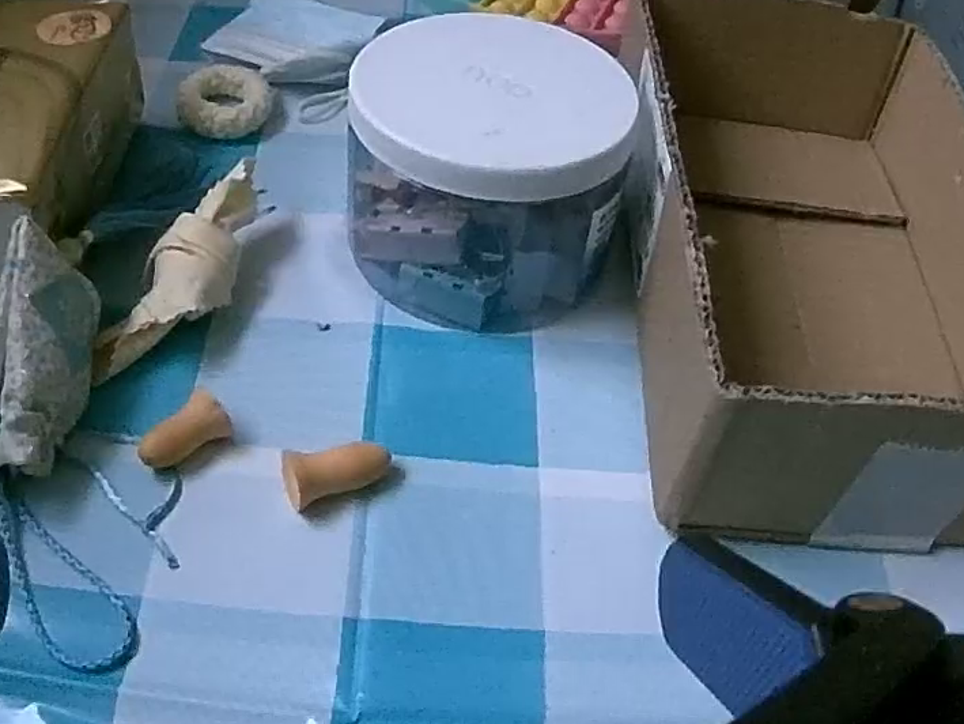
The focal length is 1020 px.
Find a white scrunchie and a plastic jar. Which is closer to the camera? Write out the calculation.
White scrunchie: pixel (225, 102), depth ≈ 43.7 cm
Plastic jar: pixel (490, 127), depth ≈ 30.6 cm
Compare the depths: 30.6 < 43.7
Closer: plastic jar
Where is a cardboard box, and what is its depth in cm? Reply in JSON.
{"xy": [866, 359], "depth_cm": 32.6}
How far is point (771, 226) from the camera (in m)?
0.374
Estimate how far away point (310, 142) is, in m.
0.415
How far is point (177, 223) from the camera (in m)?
0.345
